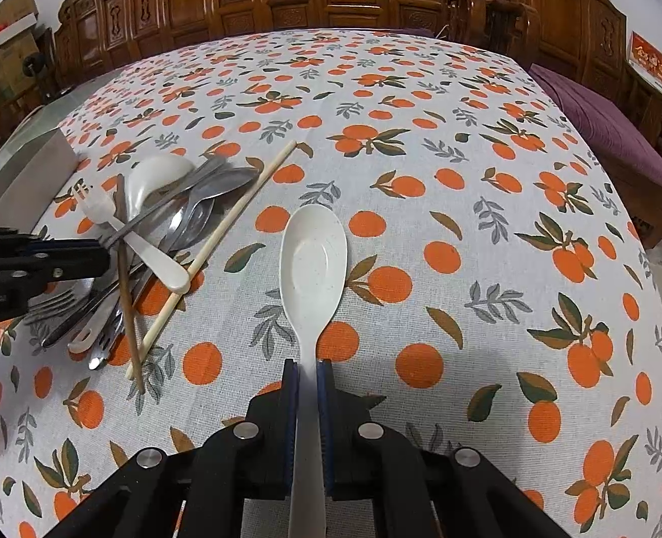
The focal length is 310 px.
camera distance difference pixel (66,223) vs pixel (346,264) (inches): 1.8
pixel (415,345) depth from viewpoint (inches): 5.2
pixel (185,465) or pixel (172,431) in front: pixel (185,465)
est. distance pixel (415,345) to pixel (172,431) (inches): 4.6
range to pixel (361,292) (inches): 5.9
